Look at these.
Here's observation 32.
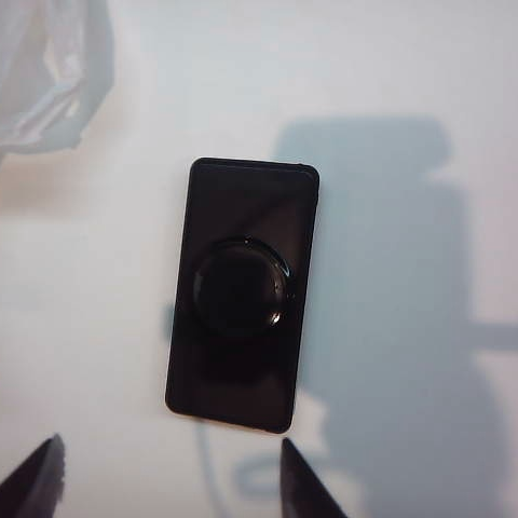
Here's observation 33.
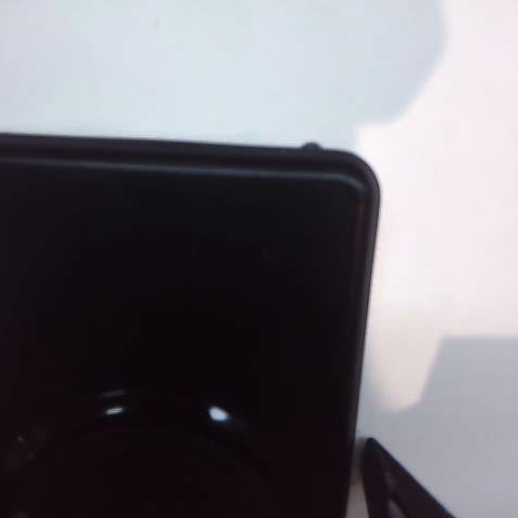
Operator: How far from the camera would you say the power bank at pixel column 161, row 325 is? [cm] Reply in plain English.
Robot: Roughly 8.1 cm.
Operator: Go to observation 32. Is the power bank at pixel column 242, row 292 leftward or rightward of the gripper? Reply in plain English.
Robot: The power bank at pixel column 242, row 292? right.
